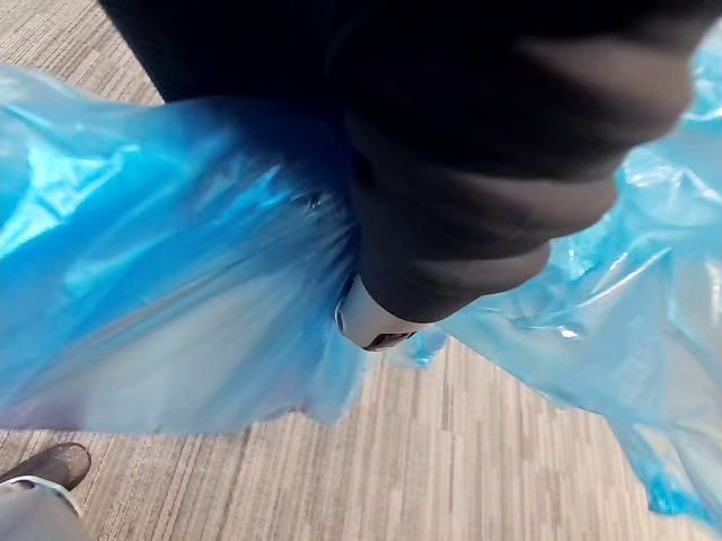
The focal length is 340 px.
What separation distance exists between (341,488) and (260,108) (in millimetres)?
804

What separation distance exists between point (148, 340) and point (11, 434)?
22.06 inches

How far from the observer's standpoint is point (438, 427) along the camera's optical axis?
3.171 feet

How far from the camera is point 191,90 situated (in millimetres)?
90

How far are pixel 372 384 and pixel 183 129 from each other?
835 mm

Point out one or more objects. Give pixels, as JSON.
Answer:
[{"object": "blue bag", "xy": [157, 294]}]

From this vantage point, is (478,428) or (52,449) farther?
(478,428)

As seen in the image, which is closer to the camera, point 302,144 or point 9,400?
point 302,144

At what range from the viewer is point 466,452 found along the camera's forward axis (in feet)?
3.319

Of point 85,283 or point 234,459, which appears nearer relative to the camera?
point 85,283

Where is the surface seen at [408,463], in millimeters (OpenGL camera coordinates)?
(100, -461, -864)

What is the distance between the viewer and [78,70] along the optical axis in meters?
0.650

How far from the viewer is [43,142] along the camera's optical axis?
0.081 m

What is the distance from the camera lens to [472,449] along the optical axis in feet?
3.378

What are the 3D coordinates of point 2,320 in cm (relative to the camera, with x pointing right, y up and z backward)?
(-9.9, -1.0, -9.1)

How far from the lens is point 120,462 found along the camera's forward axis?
523 mm

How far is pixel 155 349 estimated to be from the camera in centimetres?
12.6

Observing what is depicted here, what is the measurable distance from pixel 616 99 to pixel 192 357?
5.89 inches
